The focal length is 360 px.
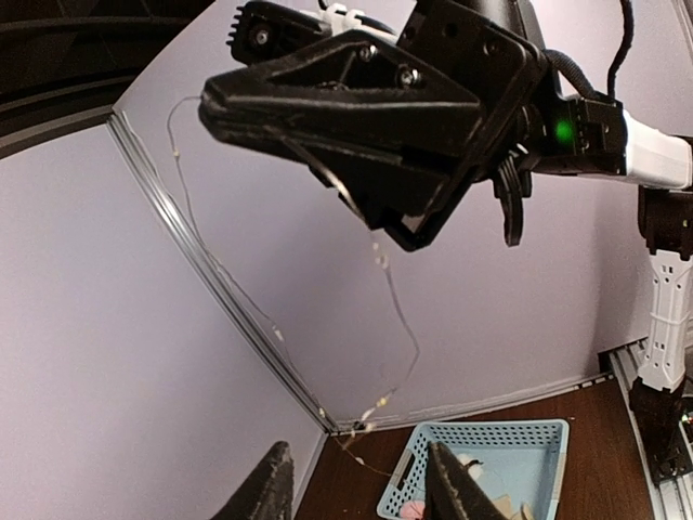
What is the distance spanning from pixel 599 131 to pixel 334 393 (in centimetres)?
83.9

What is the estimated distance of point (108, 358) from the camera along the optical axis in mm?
526

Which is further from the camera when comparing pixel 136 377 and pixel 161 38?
pixel 161 38

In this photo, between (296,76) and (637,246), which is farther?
(637,246)

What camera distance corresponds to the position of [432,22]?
11.4 centimetres

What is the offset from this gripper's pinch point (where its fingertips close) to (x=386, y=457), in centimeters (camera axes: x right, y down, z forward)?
(6.5, 36.1, 64.5)

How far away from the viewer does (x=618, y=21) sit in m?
0.352

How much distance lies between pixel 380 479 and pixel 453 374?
0.278 m

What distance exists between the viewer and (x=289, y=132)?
9.0 cm

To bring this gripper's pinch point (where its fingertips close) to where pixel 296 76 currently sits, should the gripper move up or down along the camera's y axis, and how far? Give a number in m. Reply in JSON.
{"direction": "up", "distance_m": 0.110}

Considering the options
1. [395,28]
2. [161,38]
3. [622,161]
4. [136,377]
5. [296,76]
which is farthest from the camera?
[161,38]

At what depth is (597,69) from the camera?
401 millimetres

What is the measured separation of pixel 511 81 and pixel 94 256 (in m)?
0.706

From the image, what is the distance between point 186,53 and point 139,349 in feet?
1.826

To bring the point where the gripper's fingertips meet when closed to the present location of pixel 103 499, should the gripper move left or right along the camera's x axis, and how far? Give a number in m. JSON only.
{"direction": "left", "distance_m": 0.410}

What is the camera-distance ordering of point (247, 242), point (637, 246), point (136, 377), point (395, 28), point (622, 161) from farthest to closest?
point (247, 242), point (136, 377), point (637, 246), point (395, 28), point (622, 161)

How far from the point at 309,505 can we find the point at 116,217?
2.444 ft

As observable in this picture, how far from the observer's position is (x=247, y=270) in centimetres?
76.2

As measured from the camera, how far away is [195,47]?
0.535 meters

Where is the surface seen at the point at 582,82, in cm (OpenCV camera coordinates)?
(13.5, -11.2, 16.9)

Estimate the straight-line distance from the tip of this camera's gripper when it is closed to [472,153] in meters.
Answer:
0.102

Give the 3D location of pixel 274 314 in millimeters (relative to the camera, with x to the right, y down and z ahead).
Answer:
(-184, 97, 804)

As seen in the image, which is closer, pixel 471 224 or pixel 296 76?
pixel 296 76

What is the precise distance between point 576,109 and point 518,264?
17.70 inches

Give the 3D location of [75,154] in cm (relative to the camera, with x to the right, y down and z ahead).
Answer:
(-56.4, -23.5, 55.7)

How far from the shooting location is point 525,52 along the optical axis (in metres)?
0.092

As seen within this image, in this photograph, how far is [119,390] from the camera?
52.3cm
